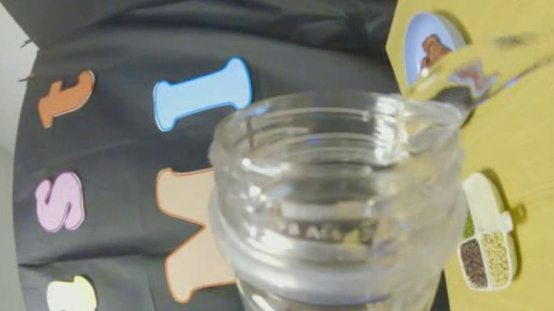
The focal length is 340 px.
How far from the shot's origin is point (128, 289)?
0.781m

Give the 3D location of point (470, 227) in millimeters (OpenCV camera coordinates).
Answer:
(233, 94, 361)

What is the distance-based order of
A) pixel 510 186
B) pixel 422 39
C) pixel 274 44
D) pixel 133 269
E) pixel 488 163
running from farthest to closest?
pixel 274 44, pixel 133 269, pixel 422 39, pixel 488 163, pixel 510 186

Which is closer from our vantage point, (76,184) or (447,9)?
(447,9)

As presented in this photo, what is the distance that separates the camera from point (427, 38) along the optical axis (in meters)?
0.438

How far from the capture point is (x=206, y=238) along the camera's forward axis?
79.0 centimetres

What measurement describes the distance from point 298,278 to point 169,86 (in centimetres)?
99.7

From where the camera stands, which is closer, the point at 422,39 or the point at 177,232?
the point at 422,39

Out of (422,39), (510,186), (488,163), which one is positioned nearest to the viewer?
(510,186)

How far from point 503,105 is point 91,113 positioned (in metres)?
1.106

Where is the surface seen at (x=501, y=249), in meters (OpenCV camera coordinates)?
(0.234, 0.106, 0.292)

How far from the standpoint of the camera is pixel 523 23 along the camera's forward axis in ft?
0.797

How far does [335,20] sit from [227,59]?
12.58 inches

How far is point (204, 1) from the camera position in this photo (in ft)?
3.392

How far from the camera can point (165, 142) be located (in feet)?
2.966

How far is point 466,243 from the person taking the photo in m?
0.374

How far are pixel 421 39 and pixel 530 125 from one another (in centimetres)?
25.3

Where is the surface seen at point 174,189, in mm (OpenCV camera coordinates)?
(-262, 88, 848)

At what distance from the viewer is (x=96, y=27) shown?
1144mm

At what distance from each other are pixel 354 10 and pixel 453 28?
0.573 metres

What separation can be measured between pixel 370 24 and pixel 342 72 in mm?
190

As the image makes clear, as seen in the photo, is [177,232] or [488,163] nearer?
[488,163]

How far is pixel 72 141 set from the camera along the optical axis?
0.995 meters
